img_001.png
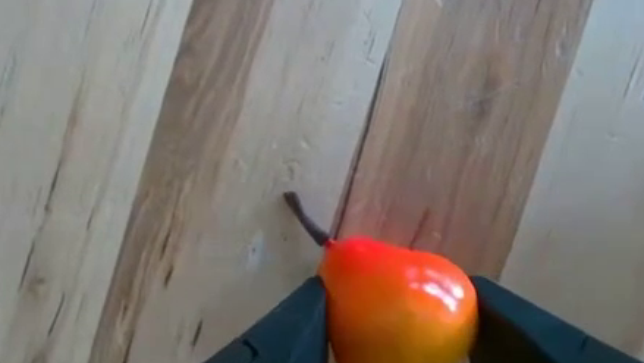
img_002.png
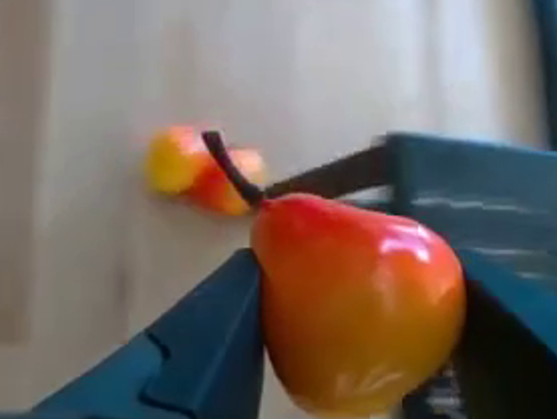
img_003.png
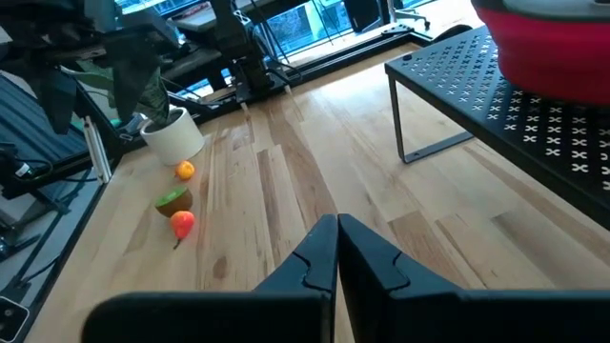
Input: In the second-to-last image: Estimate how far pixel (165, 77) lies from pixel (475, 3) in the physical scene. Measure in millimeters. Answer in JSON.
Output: {"value_mm": 230}
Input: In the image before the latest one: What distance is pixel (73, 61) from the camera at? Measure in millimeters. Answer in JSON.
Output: {"value_mm": 315}
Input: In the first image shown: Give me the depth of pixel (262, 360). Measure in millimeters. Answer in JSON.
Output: {"value_mm": 66}
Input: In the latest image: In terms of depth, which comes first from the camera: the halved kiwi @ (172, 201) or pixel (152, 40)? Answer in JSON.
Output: {"value": "pixel (152, 40)"}
